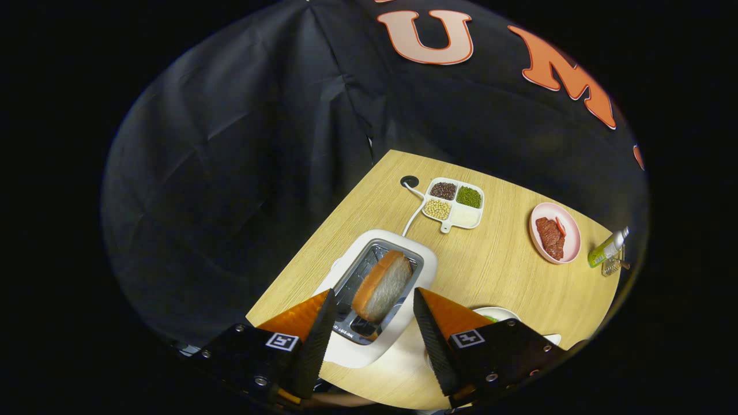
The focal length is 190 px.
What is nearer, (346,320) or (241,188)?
(346,320)

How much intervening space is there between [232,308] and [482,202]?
1119 mm

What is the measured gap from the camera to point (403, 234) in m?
0.440

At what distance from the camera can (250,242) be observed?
0.672m

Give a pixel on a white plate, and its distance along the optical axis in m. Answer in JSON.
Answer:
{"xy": [500, 311], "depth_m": 0.260}

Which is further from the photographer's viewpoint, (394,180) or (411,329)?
(394,180)

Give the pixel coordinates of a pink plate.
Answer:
[556, 233]

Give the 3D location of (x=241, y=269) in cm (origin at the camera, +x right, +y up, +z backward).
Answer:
(-58.3, -27.2, -64.0)

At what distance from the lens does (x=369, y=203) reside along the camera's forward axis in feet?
1.768

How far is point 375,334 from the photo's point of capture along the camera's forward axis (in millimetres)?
177

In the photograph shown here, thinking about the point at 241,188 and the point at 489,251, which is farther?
the point at 241,188

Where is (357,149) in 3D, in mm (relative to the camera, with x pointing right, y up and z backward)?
(-88, 377, -897)

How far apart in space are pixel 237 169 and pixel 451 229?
29.53 inches

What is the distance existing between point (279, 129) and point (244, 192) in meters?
0.331

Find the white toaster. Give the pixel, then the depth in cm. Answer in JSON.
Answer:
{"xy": [369, 351], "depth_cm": 16.1}

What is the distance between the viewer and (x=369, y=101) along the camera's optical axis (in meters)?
0.729

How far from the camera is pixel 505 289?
0.308 meters

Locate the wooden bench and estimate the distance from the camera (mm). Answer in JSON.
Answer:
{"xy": [490, 271], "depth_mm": 343}

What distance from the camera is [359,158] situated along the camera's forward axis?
930 millimetres

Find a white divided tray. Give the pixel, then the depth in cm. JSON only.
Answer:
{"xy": [453, 204], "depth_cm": 46.0}

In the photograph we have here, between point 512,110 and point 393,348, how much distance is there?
2.533 ft

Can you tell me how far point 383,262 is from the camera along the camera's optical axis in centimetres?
18.3

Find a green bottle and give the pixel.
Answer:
(607, 248)
